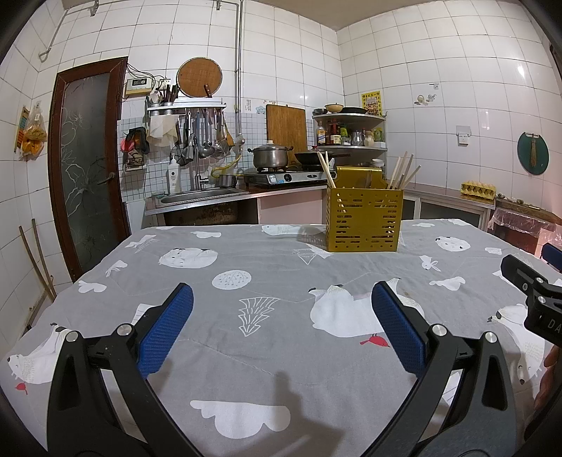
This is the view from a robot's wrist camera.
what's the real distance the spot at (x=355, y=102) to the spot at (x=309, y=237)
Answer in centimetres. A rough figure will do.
Going straight from the spot at (x=355, y=102) to the spot at (x=309, y=237) covers 223 centimeters.
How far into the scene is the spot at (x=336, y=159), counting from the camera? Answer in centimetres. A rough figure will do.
The depth of the spot at (x=336, y=159) is 214 centimeters.
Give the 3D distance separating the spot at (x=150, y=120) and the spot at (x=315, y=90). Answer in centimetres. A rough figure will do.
A string stretched from the spot at (x=150, y=120) to the spot at (x=315, y=90) would measure 163 centimeters.
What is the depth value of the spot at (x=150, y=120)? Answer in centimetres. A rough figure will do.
The distance from the camera to the spot at (x=150, y=120) is 109 centimeters.
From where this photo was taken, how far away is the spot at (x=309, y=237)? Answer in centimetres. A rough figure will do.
Measured from the camera, the spot at (x=309, y=237) is 50 centimeters away.
